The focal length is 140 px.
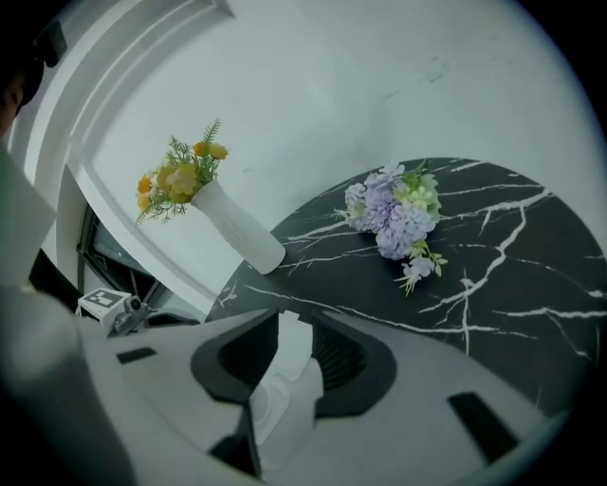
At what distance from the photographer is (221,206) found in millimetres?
271

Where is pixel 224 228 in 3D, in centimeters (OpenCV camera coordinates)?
(-16.0, -3.0, 28.6)

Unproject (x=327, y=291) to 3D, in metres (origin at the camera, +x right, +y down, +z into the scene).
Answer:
(0.042, 0.072, 0.200)

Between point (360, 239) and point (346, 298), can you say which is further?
point (360, 239)

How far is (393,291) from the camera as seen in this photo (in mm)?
140

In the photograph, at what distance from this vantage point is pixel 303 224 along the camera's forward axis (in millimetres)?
419

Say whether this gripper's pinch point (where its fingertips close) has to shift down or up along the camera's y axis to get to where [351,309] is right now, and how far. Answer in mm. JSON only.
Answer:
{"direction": "down", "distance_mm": 29}

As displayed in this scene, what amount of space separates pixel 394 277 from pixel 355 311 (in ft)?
0.203

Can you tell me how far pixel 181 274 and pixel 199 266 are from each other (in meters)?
0.106

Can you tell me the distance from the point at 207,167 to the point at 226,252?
41.8cm

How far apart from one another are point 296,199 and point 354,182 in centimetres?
23.1

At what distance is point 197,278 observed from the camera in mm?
601

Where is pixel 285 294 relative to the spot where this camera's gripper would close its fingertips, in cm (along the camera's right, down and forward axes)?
(-1.6, 4.2, 14.4)

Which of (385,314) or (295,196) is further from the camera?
(295,196)

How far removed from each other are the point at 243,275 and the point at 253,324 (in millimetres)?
391

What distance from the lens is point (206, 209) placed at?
0.263m

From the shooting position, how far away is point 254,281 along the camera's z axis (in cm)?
35.9

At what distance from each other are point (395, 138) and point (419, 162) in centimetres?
10.7

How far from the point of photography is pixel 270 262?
329 mm

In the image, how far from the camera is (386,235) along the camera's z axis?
0.151 m

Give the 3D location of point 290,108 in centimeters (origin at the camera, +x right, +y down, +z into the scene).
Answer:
(-2.9, -48.4, 40.6)

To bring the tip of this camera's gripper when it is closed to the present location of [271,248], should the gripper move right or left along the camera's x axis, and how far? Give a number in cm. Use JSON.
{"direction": "left", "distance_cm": 5.6}

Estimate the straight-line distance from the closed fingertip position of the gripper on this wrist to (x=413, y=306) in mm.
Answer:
124

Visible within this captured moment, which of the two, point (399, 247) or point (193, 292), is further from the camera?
point (193, 292)

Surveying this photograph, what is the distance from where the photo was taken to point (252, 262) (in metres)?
0.334

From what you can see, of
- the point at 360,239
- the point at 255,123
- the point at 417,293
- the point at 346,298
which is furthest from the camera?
the point at 255,123

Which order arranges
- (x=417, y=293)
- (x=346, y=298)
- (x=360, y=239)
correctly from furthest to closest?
(x=360, y=239) → (x=346, y=298) → (x=417, y=293)
